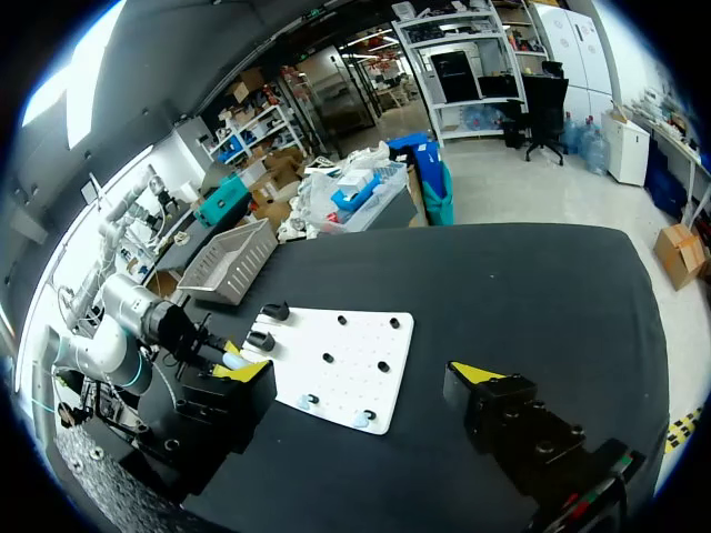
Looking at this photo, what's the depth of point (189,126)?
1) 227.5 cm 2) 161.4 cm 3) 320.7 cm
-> 3)
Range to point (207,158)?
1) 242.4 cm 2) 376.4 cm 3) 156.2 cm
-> 2)
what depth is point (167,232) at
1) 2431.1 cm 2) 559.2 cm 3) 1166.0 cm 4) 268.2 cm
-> 4)
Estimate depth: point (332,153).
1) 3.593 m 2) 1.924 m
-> 1)
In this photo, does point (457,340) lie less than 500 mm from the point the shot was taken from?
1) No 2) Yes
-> 2)
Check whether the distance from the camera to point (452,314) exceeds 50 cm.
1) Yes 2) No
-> 2)
